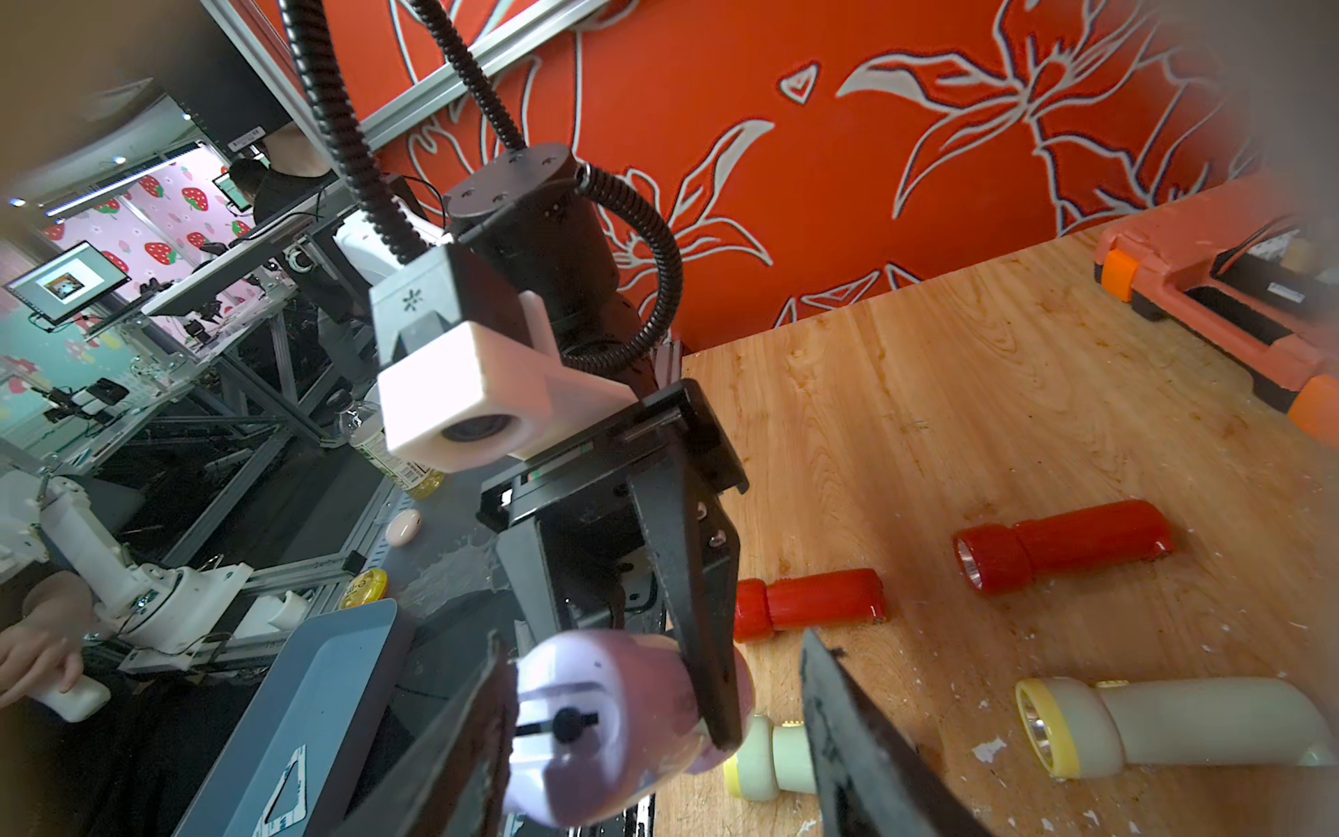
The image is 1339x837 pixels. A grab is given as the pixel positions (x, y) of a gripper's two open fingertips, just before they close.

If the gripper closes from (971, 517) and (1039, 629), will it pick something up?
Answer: Yes

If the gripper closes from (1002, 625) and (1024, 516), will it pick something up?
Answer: Yes

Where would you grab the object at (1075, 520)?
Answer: [[1030, 516], [1073, 603]]

